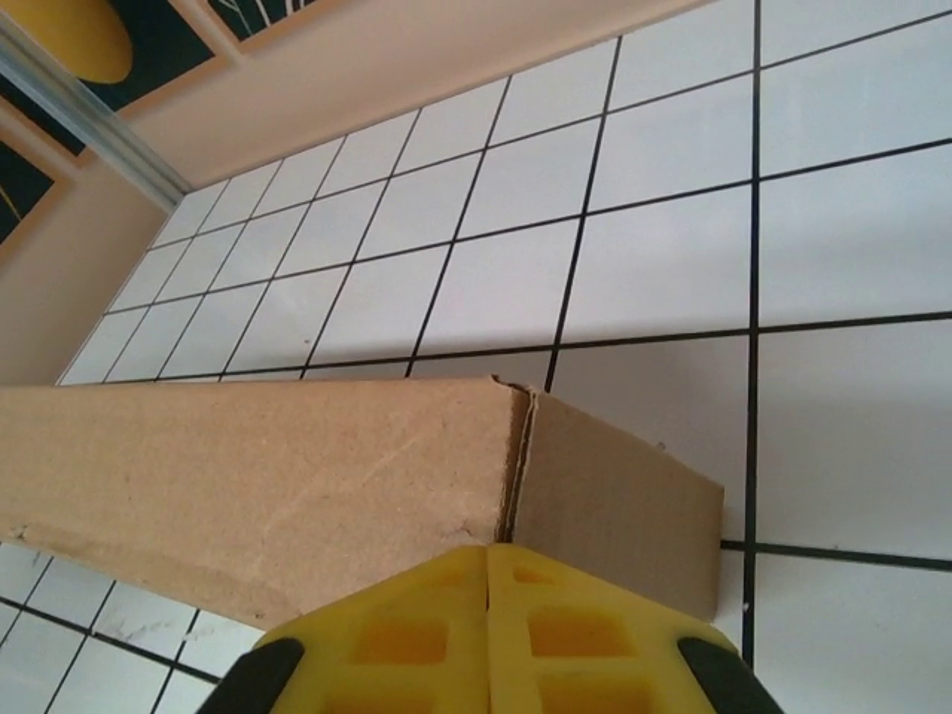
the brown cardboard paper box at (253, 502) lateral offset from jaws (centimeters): left: 5
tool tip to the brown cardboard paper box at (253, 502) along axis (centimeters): 4
